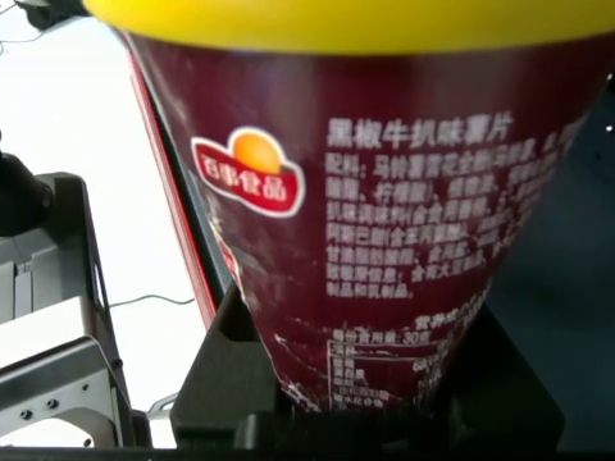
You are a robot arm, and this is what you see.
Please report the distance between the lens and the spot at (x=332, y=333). 2.5 inches
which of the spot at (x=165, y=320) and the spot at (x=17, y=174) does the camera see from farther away the spot at (x=165, y=320)
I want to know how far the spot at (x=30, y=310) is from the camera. 17.6 inches
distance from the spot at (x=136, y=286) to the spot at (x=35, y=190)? 37.0 inches
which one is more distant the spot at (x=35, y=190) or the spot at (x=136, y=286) the spot at (x=136, y=286)
